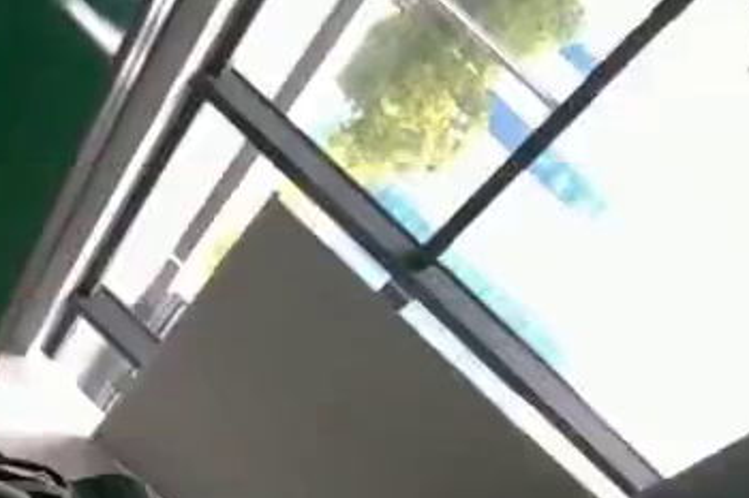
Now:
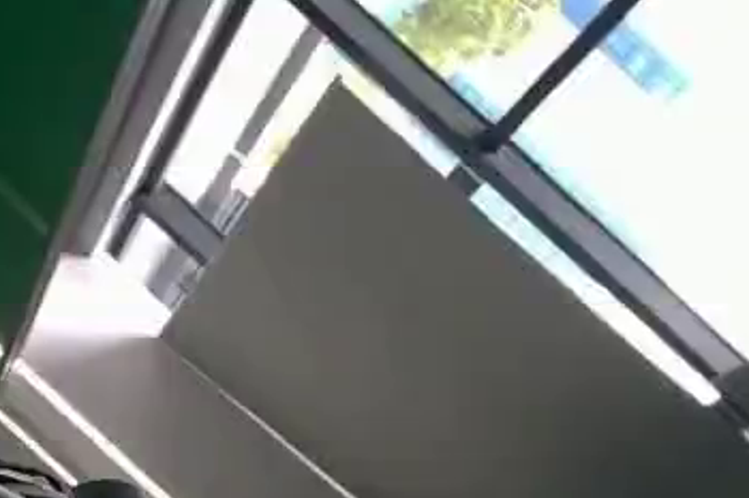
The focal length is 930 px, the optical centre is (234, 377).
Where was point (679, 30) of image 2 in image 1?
[602, 153]
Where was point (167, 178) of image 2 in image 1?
[106, 280]
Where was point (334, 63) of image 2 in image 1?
[271, 179]
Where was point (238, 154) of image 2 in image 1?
[176, 260]
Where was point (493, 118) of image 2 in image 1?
[422, 237]
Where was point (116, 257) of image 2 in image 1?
[51, 357]
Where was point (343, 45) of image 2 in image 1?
[279, 164]
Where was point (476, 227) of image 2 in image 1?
[405, 341]
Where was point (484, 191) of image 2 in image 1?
[413, 306]
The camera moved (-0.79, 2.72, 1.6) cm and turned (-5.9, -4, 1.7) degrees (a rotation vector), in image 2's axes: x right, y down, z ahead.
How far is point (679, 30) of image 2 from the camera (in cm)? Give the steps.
Match in image 1: (602, 153)
Lens distortion: small
Corrected for the turn = (602, 153) rotated by (5.9, 4, -1.7) degrees = (684, 27)
Parallax in x = 684 - 679 = 5 px, too small to triangulate
Depth ≈ 251.5 cm
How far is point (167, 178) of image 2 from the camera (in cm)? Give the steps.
Match in image 1: (106, 280)
Lens distortion: small
Corrected for the turn = (106, 280) rotated by (5.9, 4, -1.7) degrees = (166, 186)
Parallax in y = 186 - 178 = 8 px, too small to triangulate
Depth ≈ 372.3 cm
